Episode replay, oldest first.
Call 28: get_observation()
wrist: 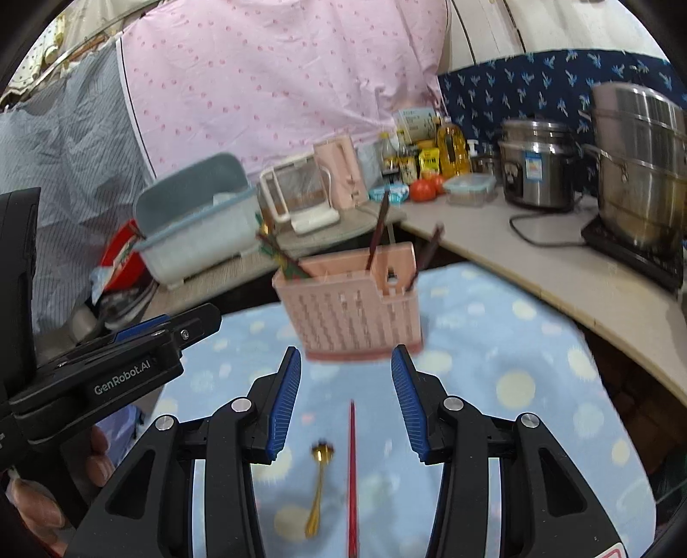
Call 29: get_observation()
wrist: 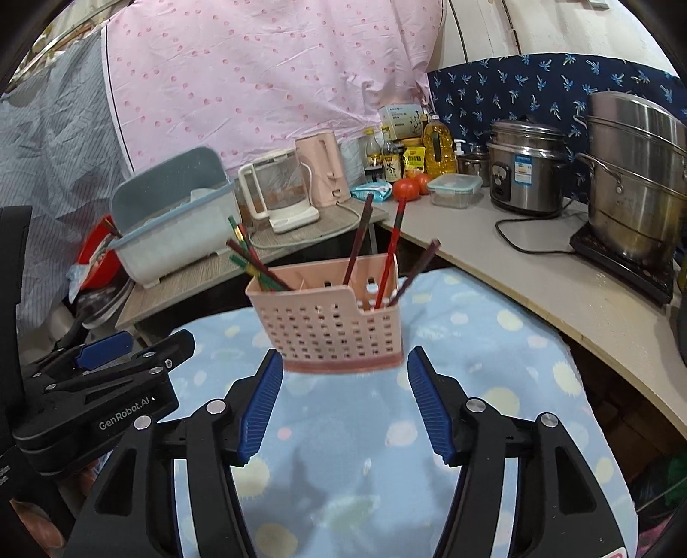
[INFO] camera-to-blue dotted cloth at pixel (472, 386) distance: 11.6 inches
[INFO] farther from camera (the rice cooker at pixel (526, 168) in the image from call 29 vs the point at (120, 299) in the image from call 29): the point at (120, 299) in the image from call 29
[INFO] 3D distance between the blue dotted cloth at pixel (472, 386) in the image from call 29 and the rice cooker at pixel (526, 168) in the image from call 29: 22.4 inches
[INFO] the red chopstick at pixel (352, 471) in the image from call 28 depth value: 9.4 inches
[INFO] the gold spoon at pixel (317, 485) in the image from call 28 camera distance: 9.2 inches
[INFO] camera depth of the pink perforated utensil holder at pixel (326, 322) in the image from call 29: 12.5 inches
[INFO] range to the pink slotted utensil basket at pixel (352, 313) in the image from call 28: 13.4 inches
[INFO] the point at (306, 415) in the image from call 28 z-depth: 12.6 inches
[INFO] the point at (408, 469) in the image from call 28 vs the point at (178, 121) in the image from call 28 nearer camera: the point at (408, 469) in the image from call 28
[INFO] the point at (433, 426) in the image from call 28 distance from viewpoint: 2.7 inches
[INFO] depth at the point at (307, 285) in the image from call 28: 12.9 inches
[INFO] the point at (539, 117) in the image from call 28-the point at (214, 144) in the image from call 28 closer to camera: the point at (539, 117) in the image from call 28
